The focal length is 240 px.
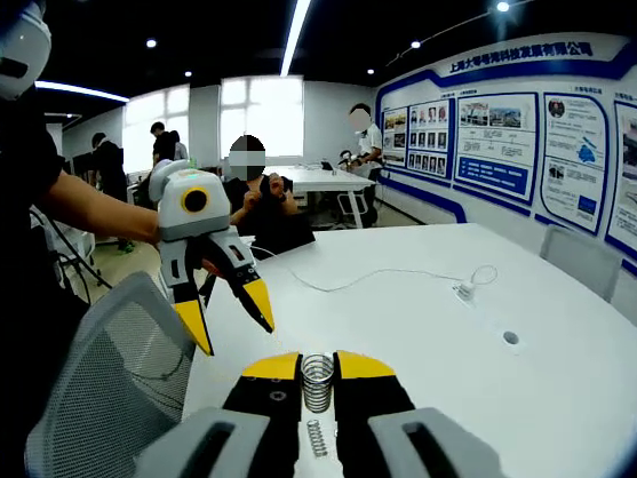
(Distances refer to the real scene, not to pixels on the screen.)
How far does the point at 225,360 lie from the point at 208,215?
0.257 meters

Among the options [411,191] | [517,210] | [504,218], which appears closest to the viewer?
[517,210]

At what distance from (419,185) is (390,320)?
3392mm

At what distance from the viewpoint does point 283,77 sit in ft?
13.059

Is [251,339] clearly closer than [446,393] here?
No

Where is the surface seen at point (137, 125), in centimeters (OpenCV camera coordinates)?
(-380.4, -239.6, 359.3)

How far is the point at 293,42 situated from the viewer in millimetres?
2383

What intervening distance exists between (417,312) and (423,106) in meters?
3.468

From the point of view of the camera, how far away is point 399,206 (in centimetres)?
401.8

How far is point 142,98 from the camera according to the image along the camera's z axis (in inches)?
135.24

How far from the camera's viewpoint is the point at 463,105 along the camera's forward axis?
212.9 cm

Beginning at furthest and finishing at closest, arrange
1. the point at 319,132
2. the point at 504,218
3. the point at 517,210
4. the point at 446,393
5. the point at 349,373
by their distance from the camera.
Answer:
the point at 319,132, the point at 504,218, the point at 517,210, the point at 446,393, the point at 349,373

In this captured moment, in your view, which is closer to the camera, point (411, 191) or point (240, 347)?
point (240, 347)

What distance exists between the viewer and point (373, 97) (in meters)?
4.353

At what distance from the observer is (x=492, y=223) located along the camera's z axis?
206.8 centimetres

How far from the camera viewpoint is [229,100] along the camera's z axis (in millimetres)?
3962

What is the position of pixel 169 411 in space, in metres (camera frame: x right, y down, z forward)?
(-0.239, 0.276, 0.257)

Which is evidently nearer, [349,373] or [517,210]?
[349,373]

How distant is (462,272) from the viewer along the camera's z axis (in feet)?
2.006

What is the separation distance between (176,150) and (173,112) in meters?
1.687

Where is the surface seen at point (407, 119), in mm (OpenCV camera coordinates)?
(1435, -1929, 3364)

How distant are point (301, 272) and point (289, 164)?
4274 millimetres

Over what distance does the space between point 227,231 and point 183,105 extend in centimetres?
512.7
